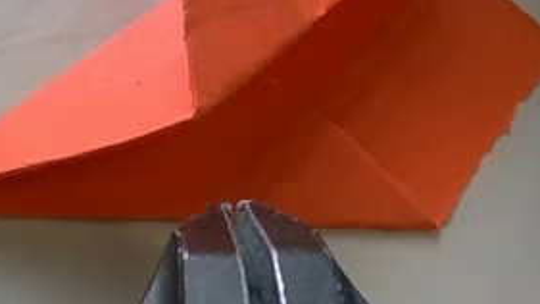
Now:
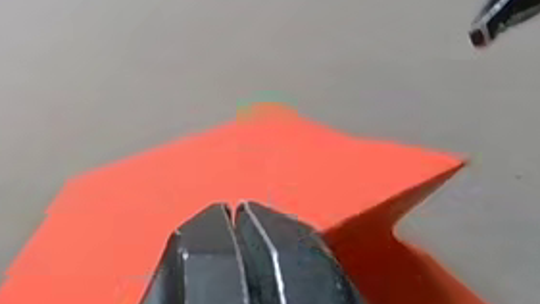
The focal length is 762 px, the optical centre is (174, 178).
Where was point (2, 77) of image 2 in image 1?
out of view
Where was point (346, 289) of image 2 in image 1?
on the gripper
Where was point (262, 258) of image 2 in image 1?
on the gripper
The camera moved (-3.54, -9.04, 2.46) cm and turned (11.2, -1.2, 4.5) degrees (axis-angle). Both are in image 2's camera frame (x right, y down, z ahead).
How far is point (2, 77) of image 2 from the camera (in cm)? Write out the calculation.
Match in image 1: out of view, so can't triangulate
Depth by eye ≈ 22.7 cm
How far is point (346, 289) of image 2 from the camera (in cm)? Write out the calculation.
Match in image 1: it moves with the camera, so can't triangulate
Depth by eye ≈ 7.3 cm
